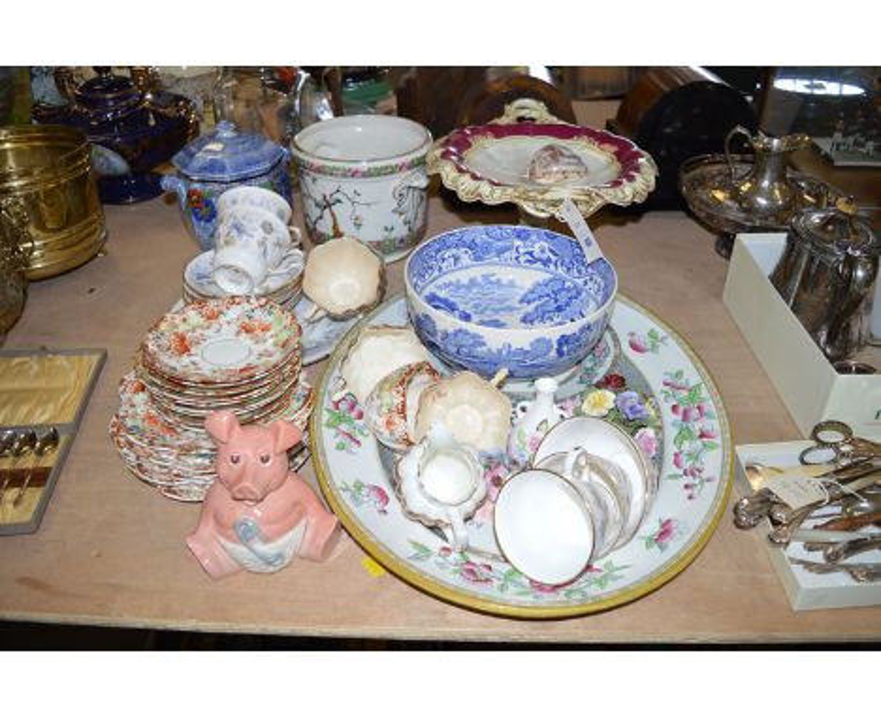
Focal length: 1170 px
Please estimate how far the blue and white spode bowl at (509, 300) lies from the lidded sugar bowl at (223, 174).
Answer:
Best guess: 34.2 centimetres.
In terms of distance to the camera, which is greater: the lidded sugar bowl at (223, 174) or the pink pig money box?
Answer:
The lidded sugar bowl, by depth.
If I drew a straight line from the ceramic lid at (228, 155) to the pink pig money box at (258, 503), how long would it be?
Answer:
Around 46.5 centimetres.
Estimate how far the spot at (366, 79) lies from the spot at (693, 603) in the physical scene.
Answer:
Around 100.2 centimetres, point to point.
